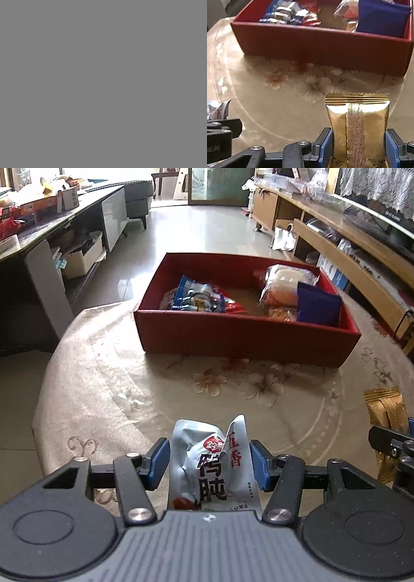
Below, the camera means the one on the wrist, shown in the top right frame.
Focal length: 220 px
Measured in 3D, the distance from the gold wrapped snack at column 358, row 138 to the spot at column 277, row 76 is 20 centimetres.
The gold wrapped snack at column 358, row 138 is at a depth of 12 centimetres.
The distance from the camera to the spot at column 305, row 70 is 30 centimetres.
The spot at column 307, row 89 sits 28 centimetres from the camera.
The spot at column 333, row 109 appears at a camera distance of 13 centimetres.
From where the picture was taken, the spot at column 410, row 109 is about 24 centimetres away.
